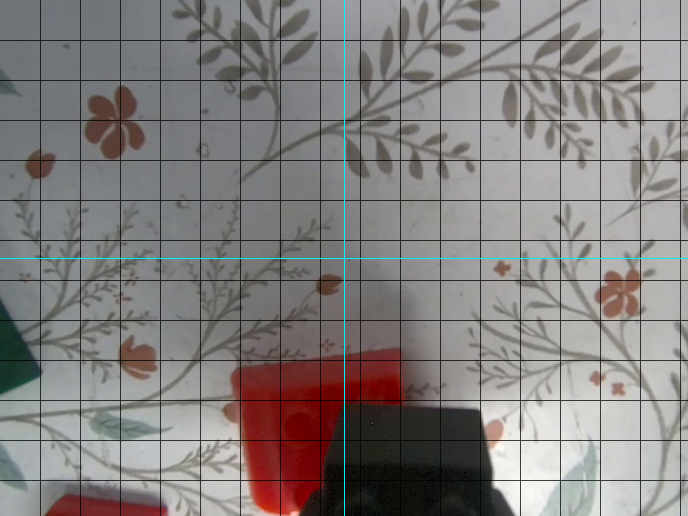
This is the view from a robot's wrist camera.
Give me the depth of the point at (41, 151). 12.7 centimeters
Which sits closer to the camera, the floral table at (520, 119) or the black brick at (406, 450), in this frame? The black brick
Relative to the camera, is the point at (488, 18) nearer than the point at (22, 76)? Yes
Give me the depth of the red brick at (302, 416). 10.5 centimeters
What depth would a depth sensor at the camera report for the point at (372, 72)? 11.1 centimeters
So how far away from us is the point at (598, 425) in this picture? 11.1 centimeters
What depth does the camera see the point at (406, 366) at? 11.7 centimeters
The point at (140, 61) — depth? 12.0 centimeters
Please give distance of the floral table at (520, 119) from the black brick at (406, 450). 8.1 centimeters
